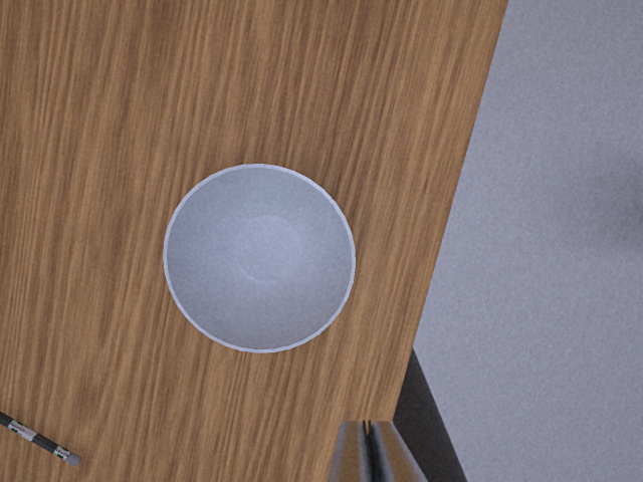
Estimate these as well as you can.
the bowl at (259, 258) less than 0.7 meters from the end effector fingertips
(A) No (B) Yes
B

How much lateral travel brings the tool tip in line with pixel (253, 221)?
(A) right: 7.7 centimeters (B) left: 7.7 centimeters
B

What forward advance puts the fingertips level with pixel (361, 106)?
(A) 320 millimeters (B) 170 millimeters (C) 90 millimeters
A

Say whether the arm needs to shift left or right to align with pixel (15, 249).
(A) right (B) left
B

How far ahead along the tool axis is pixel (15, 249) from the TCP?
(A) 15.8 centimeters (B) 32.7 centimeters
B

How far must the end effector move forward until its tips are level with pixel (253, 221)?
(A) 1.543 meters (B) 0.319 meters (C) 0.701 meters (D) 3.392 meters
B

